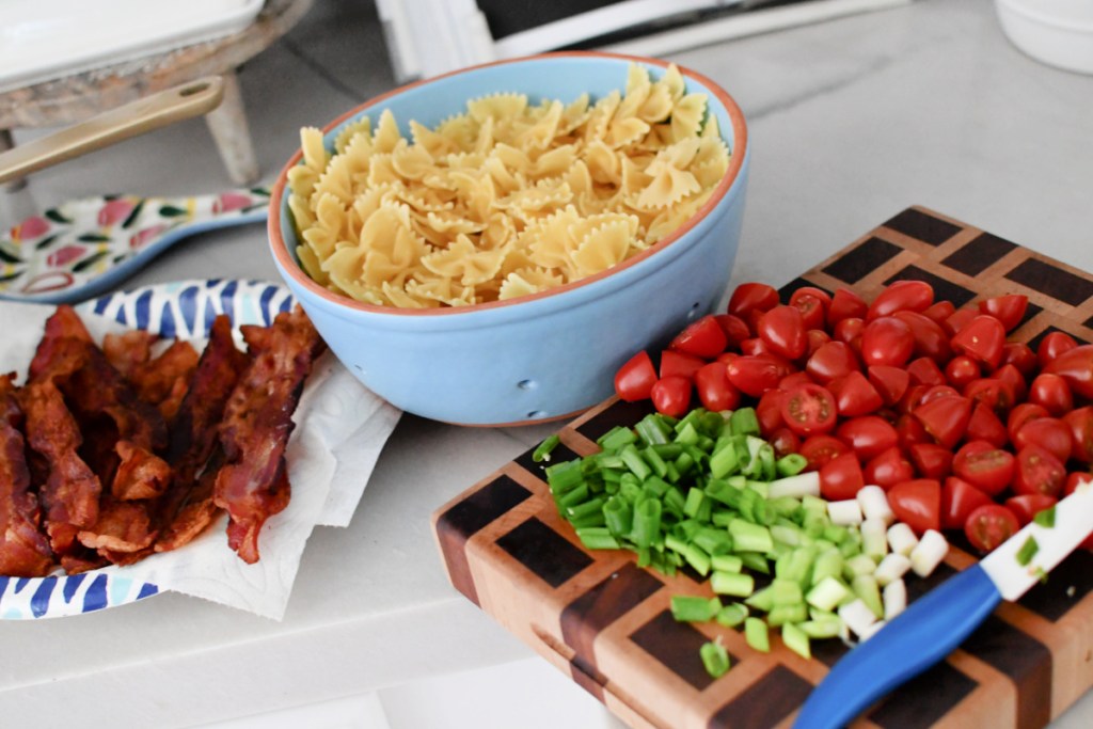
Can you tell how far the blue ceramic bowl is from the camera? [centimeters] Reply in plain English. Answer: Roughly 79.2 cm from the viewpoint.
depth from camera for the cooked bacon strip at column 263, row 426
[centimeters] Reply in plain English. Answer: Looks like 84.9 cm.
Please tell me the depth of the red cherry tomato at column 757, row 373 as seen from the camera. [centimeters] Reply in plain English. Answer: 79.4 cm, roughly.
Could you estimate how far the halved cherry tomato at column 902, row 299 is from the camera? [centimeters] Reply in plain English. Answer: I'd say 82.7 cm.
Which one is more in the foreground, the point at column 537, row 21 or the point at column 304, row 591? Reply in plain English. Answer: The closer one is the point at column 304, row 591.
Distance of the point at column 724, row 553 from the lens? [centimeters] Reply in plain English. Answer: I'd say 72.5 cm.
